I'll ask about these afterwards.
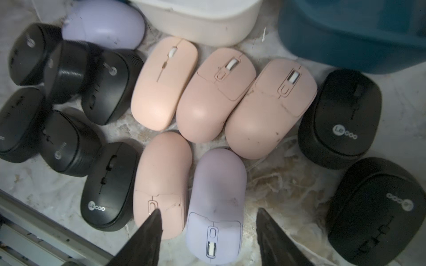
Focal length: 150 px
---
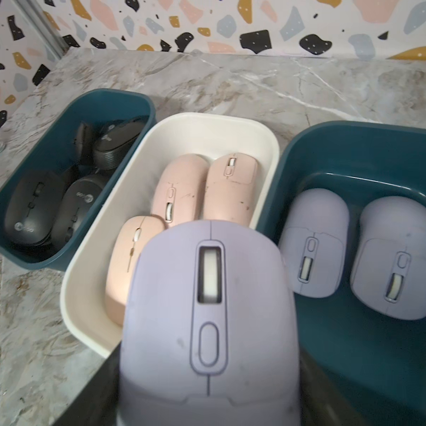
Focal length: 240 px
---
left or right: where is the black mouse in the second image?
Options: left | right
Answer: left
